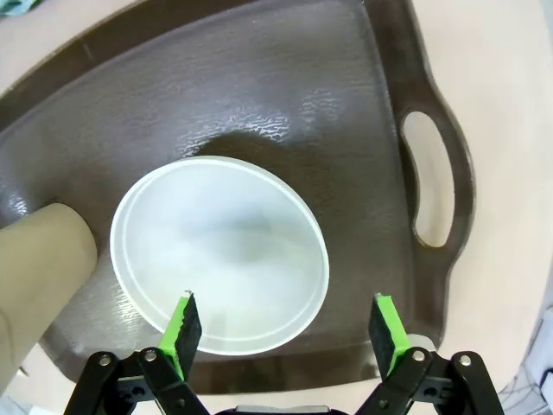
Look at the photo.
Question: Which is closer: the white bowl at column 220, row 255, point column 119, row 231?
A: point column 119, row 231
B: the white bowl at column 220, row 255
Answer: A

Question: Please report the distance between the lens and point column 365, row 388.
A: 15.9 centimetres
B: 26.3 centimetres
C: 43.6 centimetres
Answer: B

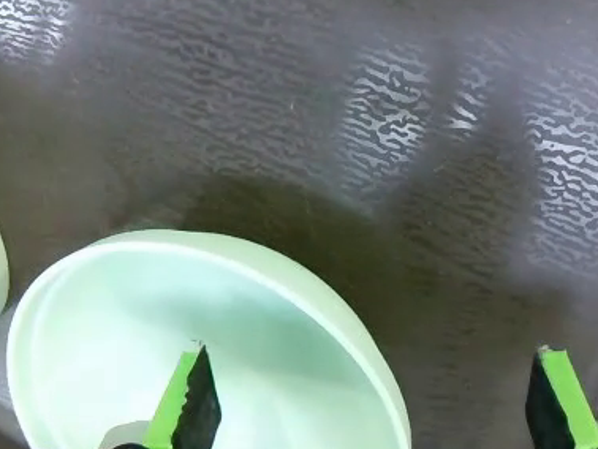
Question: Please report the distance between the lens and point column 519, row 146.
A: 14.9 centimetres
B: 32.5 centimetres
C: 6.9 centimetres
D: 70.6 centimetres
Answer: A

